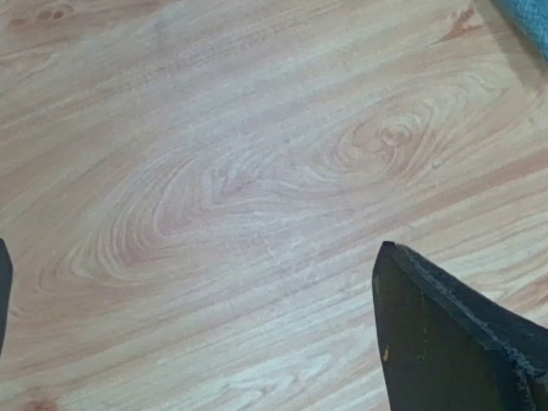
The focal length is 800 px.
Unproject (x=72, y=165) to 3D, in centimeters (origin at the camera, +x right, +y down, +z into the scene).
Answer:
(-8.5, -1.7, 32.7)

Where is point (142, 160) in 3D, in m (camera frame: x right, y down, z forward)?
(-0.057, -0.019, 0.338)

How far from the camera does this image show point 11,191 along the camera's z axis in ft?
1.049

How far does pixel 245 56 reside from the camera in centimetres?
35.0

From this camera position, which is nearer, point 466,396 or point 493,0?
point 466,396

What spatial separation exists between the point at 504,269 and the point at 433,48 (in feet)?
0.377

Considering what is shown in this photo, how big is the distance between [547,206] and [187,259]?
0.187 m

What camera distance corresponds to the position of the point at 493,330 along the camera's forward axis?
4.07 inches

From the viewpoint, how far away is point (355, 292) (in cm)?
37.9

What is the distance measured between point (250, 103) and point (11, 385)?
0.158 m

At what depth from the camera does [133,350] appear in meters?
0.344

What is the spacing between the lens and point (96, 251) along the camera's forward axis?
1.097 ft

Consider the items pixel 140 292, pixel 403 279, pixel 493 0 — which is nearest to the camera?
pixel 403 279

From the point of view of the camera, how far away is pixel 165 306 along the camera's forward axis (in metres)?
0.347

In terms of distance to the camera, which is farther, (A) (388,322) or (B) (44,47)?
(B) (44,47)

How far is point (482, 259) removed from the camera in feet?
1.318

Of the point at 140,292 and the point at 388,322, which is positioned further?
the point at 140,292

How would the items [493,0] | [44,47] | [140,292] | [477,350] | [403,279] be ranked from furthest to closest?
[493,0]
[140,292]
[44,47]
[403,279]
[477,350]

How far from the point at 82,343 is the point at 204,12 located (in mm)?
152

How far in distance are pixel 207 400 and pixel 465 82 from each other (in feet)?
0.632

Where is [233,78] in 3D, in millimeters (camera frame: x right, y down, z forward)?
(-19, -56, 349)

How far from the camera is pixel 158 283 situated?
345 mm
